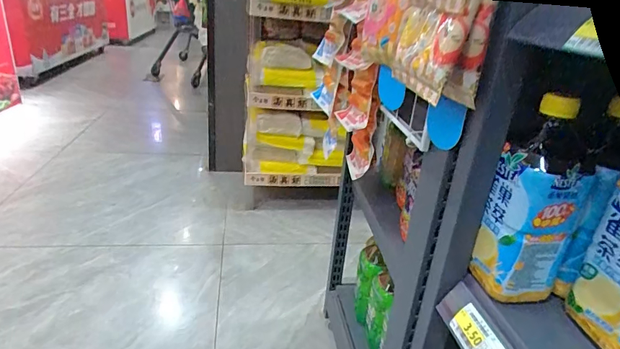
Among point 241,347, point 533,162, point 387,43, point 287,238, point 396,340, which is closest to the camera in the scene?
point 533,162

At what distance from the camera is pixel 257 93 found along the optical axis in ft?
4.362

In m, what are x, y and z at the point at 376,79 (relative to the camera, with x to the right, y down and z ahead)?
(0.102, -0.145, 0.623)

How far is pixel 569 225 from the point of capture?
1.305ft

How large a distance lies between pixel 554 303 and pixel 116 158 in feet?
5.959

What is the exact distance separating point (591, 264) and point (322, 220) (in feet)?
3.673

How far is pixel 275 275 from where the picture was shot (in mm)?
1218

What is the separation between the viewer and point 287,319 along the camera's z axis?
1053mm

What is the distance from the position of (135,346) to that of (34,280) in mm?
418

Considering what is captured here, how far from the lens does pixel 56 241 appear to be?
129.4 centimetres

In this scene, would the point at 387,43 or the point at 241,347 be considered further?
the point at 241,347

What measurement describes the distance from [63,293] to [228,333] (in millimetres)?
466

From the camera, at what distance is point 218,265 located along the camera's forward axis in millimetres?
1258

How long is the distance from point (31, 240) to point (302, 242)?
87.3 centimetres

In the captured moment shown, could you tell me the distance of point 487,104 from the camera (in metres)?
0.404

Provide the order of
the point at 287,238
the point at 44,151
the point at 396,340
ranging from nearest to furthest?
the point at 396,340 < the point at 287,238 < the point at 44,151

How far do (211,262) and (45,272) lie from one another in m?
0.468

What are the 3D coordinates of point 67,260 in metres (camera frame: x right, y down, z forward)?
(-0.732, 0.260, 1.234)

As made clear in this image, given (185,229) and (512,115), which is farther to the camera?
(185,229)

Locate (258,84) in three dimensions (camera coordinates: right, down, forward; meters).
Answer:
(-0.171, -0.299, 1.353)

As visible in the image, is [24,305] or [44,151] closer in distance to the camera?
[24,305]

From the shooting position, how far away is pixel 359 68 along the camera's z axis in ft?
2.210

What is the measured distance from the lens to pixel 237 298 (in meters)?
1.125
